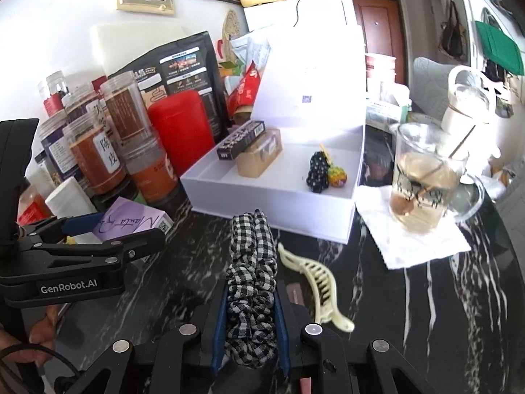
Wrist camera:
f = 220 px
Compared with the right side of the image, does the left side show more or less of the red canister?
More
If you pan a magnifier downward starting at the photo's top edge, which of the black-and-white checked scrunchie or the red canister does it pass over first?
The red canister
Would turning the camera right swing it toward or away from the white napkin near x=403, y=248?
Toward
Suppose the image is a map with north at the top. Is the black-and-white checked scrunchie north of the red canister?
No
